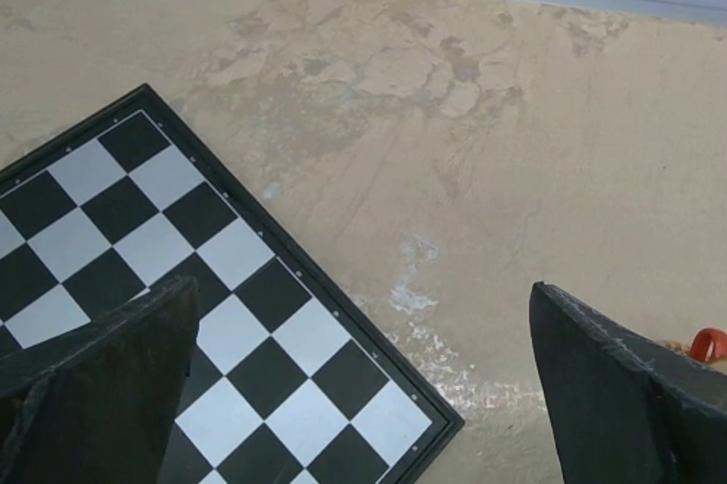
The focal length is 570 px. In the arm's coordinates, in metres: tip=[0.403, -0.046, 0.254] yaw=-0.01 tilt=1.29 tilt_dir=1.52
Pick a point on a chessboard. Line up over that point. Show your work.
Chessboard: pixel (308, 424)
Where the gripper would land: (319, 397)
Error right in the image: about -0.006 m
Error up in the image: about -0.015 m
Image right, in the arm's axes = (cos(yaw), sin(yaw)) = (cos(-0.01), sin(-0.01)) = (1.000, -0.010)
Image up, in the arm's axes = (-sin(yaw), cos(yaw)) = (0.010, 1.000)
Move = error right * image right + error up * image up = -0.006 * (1.000, -0.010) + (-0.015) * (0.010, 1.000) = (-0.006, -0.015) m
Goal = tip + move = (0.403, -0.046) + (-0.006, -0.015) = (0.397, -0.061) m
Distance to move = sqrt((-0.006)^2 + (-0.015)^2) = 0.016 m
Already lined up (within 0.02 m)? 0.016 < 0.02, so yes
